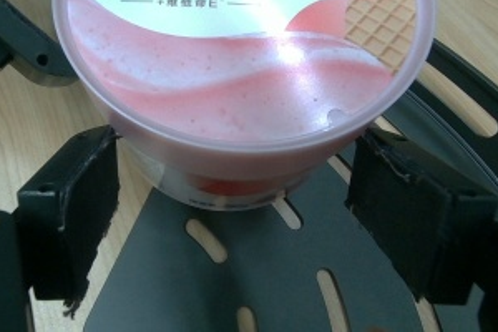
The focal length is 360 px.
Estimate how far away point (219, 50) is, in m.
0.071
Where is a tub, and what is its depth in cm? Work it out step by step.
Location: (238, 75)
Edge pixels: (77, 72), (417, 72)
Apparent span = 417 - 77 = 340 px
Physical span ≈ 6.5 cm
Depth = focal length × physical span / apparent span = 360 × 6.5 / 340 = 6.9 cm
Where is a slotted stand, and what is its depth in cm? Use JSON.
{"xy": [263, 274], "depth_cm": 16.3}
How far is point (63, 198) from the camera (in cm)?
6.4
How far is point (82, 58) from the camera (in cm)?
7.0
